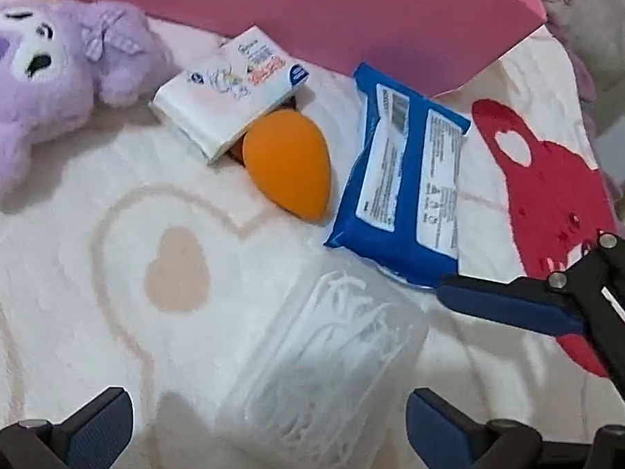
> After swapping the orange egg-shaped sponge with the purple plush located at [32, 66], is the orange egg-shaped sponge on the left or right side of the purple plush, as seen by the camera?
left
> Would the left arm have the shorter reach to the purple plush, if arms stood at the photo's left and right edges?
yes
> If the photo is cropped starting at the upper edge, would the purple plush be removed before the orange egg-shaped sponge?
yes
